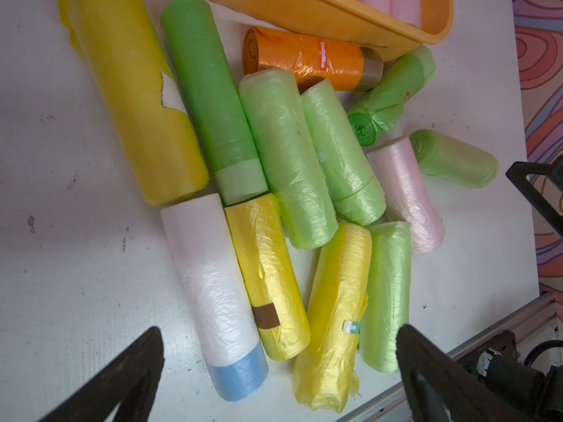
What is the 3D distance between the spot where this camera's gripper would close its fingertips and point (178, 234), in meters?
0.108

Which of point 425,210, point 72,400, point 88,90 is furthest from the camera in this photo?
point 425,210

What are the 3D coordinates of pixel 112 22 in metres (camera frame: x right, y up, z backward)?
(-0.105, 0.110, -0.143)

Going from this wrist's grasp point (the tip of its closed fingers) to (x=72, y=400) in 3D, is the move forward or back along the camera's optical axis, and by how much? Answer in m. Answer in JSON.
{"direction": "back", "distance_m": 0.034}

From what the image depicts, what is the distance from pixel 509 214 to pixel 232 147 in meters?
0.547

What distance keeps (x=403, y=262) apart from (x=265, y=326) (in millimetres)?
156

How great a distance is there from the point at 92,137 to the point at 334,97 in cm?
20.0

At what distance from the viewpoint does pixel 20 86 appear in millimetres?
155

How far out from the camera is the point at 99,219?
6.83 inches

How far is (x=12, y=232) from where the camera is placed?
152mm

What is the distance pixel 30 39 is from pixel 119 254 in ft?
0.498

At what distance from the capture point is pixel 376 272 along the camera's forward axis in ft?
0.842

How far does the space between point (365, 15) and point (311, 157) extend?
0.413ft

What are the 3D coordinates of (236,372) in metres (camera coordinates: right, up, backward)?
(-0.034, -0.115, -0.180)

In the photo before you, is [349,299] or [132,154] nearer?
[132,154]

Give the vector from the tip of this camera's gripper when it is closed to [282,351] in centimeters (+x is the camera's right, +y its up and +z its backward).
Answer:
(0.2, -6.1, -10.4)

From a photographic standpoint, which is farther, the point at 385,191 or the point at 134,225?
the point at 385,191

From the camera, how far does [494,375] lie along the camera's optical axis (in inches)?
14.21

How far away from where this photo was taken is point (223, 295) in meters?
0.179

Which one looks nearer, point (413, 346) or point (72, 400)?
point (72, 400)

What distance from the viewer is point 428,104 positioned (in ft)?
1.169

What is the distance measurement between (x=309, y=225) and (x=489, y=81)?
1.606 ft

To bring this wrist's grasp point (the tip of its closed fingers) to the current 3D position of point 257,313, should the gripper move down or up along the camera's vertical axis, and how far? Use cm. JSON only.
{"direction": "down", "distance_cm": 3.1}

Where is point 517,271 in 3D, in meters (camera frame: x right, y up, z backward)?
(0.454, -0.109, -0.464)

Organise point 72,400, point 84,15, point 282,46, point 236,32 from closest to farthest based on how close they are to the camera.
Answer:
1. point 72,400
2. point 84,15
3. point 282,46
4. point 236,32

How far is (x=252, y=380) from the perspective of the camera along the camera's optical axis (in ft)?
0.609

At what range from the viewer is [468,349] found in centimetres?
37.7
